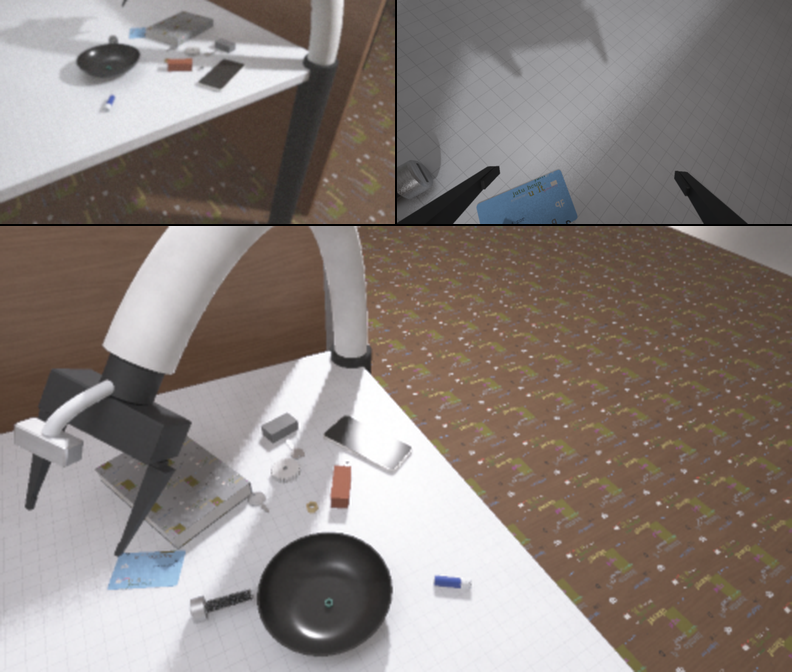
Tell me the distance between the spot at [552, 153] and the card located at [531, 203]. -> 5.4 centimetres
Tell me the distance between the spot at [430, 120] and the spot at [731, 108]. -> 40.9 centimetres
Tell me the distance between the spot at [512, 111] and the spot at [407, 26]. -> 17.4 centimetres
